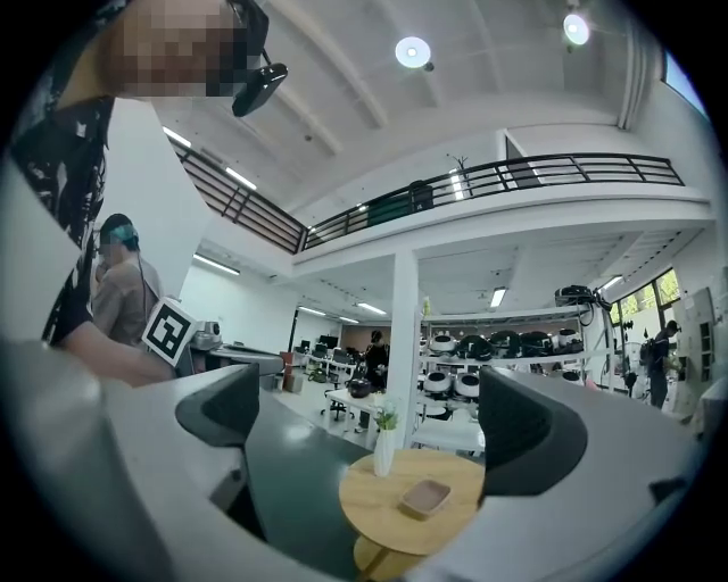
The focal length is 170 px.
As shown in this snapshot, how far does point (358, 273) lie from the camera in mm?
3361

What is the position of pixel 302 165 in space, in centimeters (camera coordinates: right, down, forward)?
(-192.0, -376.6, 450.6)

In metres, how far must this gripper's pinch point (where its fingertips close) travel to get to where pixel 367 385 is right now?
2.465

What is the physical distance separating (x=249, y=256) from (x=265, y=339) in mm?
2257

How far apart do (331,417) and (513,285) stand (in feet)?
13.523

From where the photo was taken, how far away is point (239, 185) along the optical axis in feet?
8.231

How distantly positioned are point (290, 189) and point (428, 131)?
4823 millimetres

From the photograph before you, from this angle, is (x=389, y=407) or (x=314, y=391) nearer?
(x=389, y=407)

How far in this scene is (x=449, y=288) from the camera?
3.464 meters

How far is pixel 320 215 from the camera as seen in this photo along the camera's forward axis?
6.555 meters

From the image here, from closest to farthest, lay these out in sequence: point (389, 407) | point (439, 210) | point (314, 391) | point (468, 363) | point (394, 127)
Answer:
point (389, 407) < point (468, 363) < point (439, 210) < point (394, 127) < point (314, 391)

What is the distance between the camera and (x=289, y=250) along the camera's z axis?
345.6cm

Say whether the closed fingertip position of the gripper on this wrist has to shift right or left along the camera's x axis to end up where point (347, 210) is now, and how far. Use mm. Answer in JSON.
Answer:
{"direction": "left", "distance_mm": 315}

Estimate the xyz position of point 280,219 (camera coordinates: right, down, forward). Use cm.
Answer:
(-176.0, -140.9, 327.8)

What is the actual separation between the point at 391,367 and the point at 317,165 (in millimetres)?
5605

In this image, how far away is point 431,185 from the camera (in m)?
2.371

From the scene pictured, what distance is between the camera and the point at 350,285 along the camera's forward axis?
13.495 feet

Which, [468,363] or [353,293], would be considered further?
[353,293]

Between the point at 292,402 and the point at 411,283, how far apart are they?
3540mm

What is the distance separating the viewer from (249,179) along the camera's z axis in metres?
4.917

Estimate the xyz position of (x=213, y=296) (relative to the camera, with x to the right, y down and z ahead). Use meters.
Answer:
(-3.160, 0.197, 2.922)

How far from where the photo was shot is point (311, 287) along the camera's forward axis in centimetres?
446.4

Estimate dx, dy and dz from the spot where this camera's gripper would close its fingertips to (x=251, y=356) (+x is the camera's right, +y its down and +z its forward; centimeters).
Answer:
(-16.3, 5.3, 11.7)

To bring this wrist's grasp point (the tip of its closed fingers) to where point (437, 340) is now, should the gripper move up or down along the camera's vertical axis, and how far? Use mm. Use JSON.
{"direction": "down", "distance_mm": 526}

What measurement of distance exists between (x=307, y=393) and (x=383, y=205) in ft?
15.514

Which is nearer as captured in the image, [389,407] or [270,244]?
[389,407]

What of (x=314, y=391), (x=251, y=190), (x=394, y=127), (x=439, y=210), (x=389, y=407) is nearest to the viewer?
(x=389, y=407)
